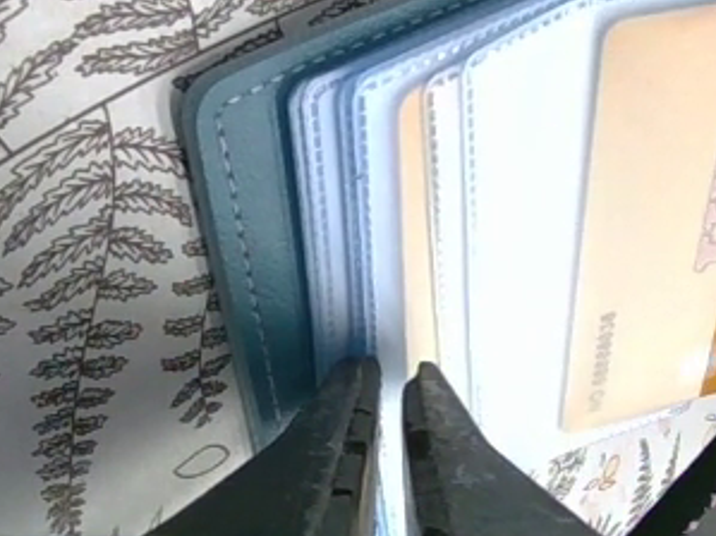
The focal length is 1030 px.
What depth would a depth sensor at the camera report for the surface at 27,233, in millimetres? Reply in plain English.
Depth: 107 millimeters.

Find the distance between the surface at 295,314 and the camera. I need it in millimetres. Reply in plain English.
Looks like 135 millimeters.

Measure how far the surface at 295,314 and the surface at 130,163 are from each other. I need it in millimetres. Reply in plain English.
32 millimeters

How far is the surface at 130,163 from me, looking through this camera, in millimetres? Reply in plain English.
It's 114 millimeters away.

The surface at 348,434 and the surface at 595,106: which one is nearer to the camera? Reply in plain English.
That would be the surface at 348,434.

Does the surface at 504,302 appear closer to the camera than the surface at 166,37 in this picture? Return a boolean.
False

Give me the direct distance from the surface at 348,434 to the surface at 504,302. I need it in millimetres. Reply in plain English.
Roughly 50 millimeters.

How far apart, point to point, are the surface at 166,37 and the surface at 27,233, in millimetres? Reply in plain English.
Approximately 25 millimeters.

